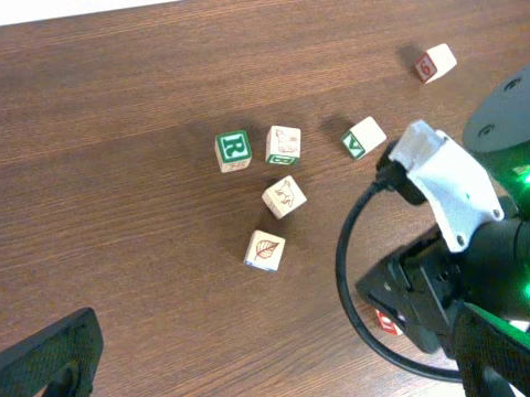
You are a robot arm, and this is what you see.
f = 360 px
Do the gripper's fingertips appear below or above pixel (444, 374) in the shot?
above
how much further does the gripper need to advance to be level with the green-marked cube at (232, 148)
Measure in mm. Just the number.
264
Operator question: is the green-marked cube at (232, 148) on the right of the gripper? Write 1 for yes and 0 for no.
0
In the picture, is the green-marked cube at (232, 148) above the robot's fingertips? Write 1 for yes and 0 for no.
1
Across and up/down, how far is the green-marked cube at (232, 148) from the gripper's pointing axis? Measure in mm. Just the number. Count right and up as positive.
(-45, -37)
